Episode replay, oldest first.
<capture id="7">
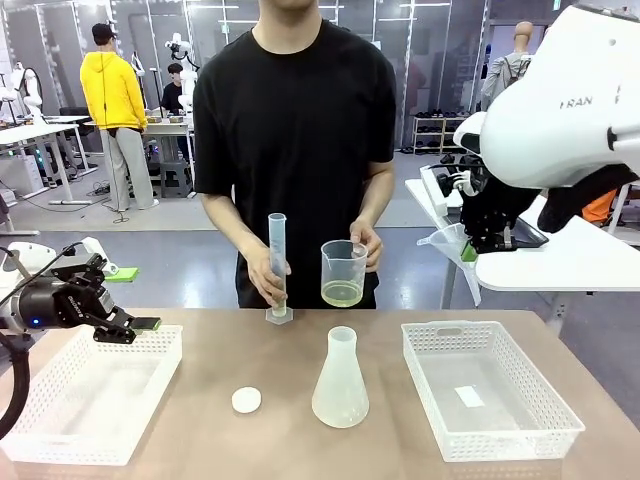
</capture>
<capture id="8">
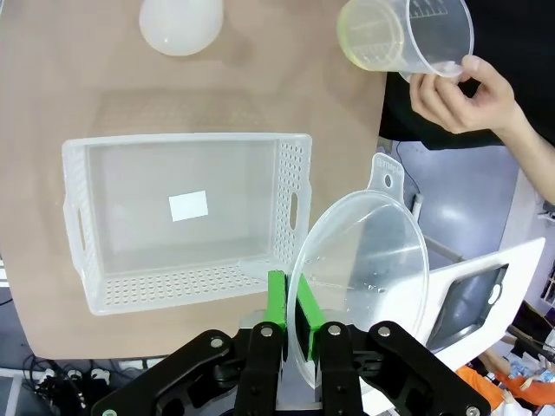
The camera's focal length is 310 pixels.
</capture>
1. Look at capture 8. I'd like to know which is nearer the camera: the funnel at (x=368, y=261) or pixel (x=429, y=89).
the funnel at (x=368, y=261)
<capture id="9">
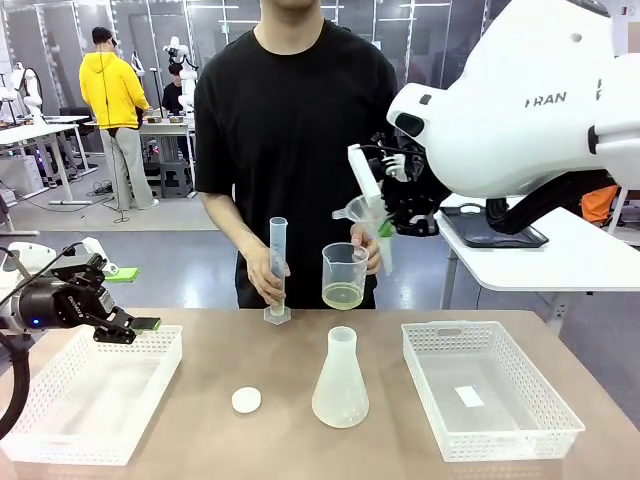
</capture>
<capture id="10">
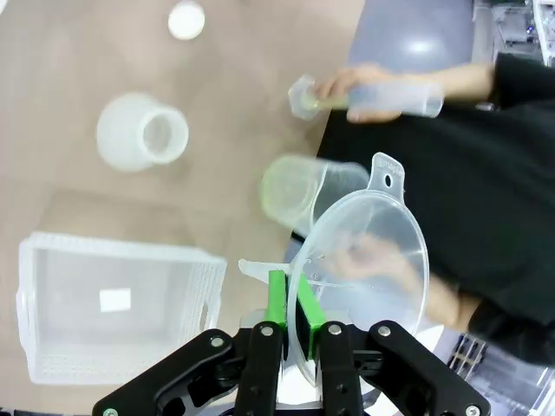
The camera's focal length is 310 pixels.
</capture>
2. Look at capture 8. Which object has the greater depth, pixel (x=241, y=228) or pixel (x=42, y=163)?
pixel (x=241, y=228)
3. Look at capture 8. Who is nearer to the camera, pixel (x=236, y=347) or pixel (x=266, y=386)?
pixel (x=266, y=386)
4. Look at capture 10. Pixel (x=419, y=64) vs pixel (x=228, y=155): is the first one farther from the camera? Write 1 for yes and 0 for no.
1
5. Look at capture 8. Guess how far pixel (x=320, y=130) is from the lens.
0.462 m
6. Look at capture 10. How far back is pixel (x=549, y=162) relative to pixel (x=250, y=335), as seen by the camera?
0.209 m
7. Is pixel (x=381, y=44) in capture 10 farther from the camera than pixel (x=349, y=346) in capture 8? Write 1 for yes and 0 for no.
1
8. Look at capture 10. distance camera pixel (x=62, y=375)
0.334 m
